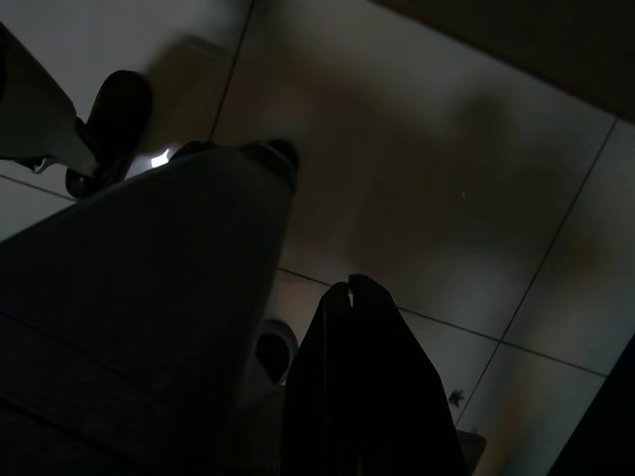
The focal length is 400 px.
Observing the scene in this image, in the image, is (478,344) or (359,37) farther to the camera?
(478,344)

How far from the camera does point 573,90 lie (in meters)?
0.562

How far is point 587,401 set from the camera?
2.366 ft

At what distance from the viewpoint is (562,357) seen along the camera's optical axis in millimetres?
691

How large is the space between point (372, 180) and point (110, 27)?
1.310 feet

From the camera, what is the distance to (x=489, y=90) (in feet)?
1.833

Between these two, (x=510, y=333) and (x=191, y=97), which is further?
(x=510, y=333)

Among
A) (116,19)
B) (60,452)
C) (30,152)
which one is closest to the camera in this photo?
(60,452)

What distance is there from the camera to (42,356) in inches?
2.38

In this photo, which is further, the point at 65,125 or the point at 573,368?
the point at 573,368

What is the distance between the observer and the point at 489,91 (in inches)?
22.02

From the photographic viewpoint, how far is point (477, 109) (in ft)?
1.854

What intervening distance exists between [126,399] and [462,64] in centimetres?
59.1

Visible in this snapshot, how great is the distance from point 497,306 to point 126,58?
2.168 ft

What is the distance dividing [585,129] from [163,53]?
0.603 m

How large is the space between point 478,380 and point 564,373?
156 mm

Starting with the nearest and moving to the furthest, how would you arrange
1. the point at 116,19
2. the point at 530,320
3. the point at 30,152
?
the point at 30,152 < the point at 116,19 < the point at 530,320

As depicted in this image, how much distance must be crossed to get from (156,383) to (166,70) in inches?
21.11

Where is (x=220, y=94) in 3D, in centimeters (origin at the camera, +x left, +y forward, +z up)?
(13.1, 54.4, 18.1)

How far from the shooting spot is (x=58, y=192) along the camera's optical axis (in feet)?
1.917

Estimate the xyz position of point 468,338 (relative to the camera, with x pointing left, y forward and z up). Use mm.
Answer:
(-251, 664, -184)

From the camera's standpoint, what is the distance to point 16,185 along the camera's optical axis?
0.580m

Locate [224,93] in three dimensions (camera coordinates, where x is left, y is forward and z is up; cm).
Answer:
(12.6, 54.4, 18.2)
